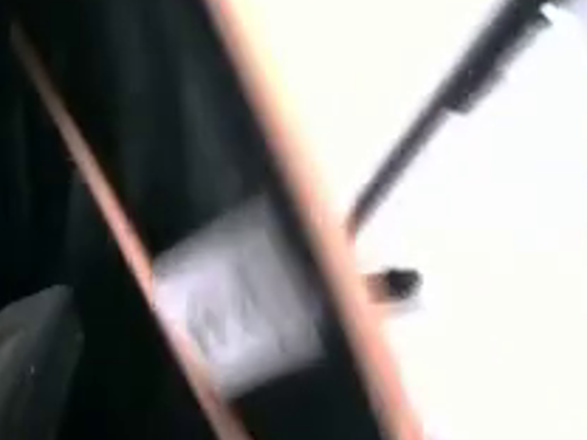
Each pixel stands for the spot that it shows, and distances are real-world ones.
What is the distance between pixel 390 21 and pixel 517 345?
0.631 m

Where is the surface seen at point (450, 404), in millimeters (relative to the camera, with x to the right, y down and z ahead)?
(230, 268, 1296)

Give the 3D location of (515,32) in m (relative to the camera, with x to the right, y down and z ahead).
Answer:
(0.201, -0.169, 0.831)

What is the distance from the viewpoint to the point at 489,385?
1.341 meters

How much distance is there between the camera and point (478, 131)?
1.599 m

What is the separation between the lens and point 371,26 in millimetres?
1632

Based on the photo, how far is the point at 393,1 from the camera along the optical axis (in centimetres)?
168.6

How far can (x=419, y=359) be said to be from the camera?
131.1 centimetres

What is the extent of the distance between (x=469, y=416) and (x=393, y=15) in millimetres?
751

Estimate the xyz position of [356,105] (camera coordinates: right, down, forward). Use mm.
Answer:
(109, -187, 1531)

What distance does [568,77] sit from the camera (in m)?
1.755

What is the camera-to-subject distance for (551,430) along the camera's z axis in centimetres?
133.7

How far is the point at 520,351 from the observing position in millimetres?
1394

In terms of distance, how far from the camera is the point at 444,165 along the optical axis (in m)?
1.532
